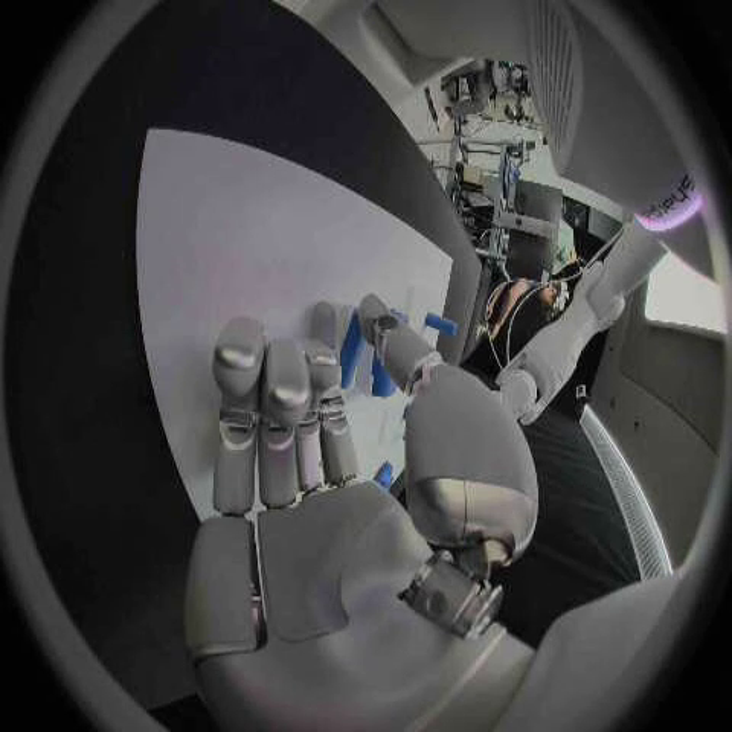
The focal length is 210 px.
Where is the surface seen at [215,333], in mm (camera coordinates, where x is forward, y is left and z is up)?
(84, 71, 12)

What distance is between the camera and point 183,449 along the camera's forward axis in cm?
8.1

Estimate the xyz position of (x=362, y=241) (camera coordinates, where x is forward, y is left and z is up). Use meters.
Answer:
(0.141, -0.001, 0.074)

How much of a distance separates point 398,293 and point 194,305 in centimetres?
17.5

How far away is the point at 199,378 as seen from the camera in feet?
0.269

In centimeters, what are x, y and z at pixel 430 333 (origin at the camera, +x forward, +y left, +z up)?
(31.3, -11.1, 4.1)

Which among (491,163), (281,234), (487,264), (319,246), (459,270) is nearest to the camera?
(281,234)

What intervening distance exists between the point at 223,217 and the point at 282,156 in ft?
0.132

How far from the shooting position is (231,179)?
66 mm

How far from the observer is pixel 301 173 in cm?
9.0

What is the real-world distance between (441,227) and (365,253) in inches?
6.91

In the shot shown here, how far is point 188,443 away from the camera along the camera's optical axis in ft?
0.272

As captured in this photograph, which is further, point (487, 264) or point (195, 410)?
point (487, 264)

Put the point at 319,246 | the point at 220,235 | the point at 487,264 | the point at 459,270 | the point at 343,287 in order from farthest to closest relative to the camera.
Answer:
the point at 487,264
the point at 459,270
the point at 343,287
the point at 319,246
the point at 220,235

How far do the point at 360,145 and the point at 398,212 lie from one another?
66 millimetres

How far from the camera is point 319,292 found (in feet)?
0.414

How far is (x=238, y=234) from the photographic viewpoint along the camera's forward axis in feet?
0.257

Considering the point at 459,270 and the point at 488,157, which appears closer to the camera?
the point at 459,270

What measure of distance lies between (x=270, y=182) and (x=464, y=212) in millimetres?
1589

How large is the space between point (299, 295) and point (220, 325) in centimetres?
4.8

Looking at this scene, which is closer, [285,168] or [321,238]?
[285,168]

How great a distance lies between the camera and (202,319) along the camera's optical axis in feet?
0.252

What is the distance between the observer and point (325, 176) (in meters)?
0.102
